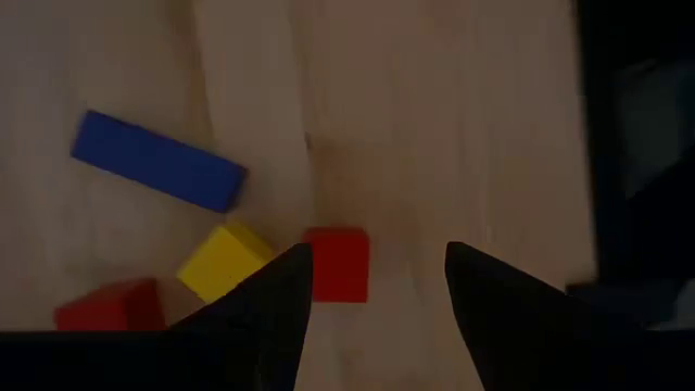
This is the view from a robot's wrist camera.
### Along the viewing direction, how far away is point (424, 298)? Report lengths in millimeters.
191mm.

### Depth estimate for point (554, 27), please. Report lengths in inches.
7.3in.

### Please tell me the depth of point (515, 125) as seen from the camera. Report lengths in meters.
0.189m.

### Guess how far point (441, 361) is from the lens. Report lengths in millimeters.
194mm.

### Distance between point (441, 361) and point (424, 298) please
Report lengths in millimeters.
38mm.

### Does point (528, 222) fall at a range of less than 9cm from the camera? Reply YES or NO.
NO.

